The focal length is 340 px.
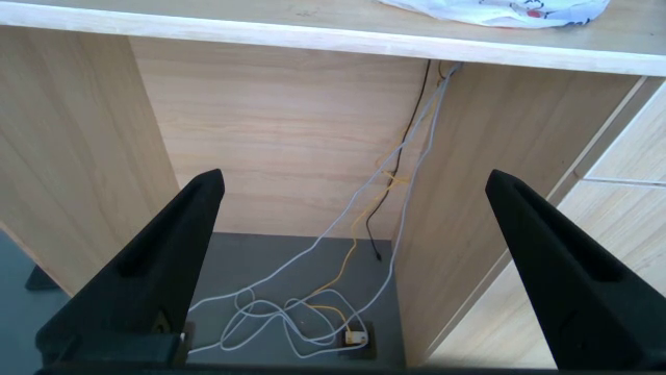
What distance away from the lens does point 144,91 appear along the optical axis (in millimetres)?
866

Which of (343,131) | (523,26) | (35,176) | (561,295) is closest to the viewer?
(561,295)

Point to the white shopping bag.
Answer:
[500,10]

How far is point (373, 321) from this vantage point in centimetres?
111.9

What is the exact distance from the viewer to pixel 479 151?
673 millimetres

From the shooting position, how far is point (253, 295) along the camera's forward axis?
1142 mm

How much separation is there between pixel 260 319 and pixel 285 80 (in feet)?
2.353

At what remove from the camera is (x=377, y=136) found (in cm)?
97.3

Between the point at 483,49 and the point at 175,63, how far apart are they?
77.0 cm

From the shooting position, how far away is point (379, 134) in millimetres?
967

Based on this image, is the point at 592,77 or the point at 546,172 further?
the point at 546,172

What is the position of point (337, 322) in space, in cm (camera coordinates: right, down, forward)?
(1.2, 39.9, 110.5)

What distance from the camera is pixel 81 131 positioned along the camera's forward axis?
2.106 ft

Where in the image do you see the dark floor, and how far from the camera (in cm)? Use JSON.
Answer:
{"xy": [239, 250], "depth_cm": 123.9}

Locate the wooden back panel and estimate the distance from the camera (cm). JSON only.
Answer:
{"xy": [260, 135], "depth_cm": 97.6}

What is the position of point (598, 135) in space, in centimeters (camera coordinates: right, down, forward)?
(30.7, -6.9, 40.7)

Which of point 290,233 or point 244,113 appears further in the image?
point 290,233

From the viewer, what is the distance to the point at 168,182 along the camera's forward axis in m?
1.029

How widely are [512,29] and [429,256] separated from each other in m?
0.689

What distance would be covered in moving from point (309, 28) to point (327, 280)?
1019 mm
